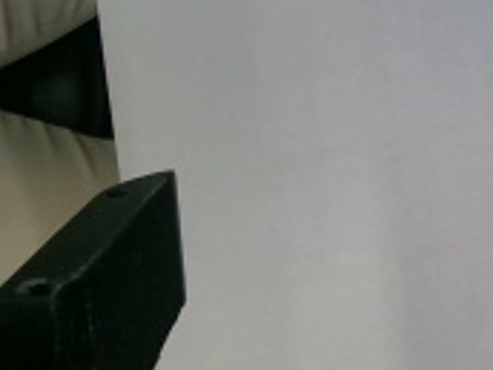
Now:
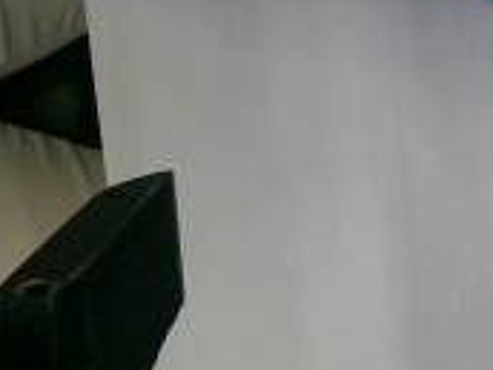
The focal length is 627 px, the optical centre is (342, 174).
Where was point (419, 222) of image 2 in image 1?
[431, 210]
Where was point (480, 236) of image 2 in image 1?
[490, 225]
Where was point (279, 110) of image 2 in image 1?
[290, 98]
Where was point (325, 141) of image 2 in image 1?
[336, 130]
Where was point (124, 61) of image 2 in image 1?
[134, 49]
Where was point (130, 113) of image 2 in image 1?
[140, 101]
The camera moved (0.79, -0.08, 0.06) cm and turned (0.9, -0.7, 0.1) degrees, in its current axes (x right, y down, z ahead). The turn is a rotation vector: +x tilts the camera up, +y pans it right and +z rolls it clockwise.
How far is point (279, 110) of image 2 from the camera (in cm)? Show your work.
In image 1: (290, 98)
Lens distortion: small
Corrected for the turn = (290, 98) rotated by (-0.9, 0.7, -0.1) degrees = (298, 108)
Disparity in x = 298 - 279 = 19 px
Pixels from centre = 298 - 342 = -44 px
Depth = (focal length * move right - pixels from centre * move ahead) / disparity = (627 * 0.79 - (-44) * 0.06) / 19 = (495.33 - (-2.64)) / 19 = 497.97 / 19 = 26.2 cm
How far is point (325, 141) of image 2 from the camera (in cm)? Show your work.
In image 1: (336, 130)
Lens distortion: small
Corrected for the turn = (336, 130) rotated by (-0.9, 0.7, -0.1) degrees = (344, 140)
Disparity in x = 344 - 325 = 19 px
Pixels from centre = 344 - 342 = 2 px
Depth = (focal length * move right - pixels from centre * move ahead) / disparity = (627 * 0.79 - 2 * 0.06) / 19 = (495.33 - 0.12) / 19 = 495.21 / 19 = 26.1 cm
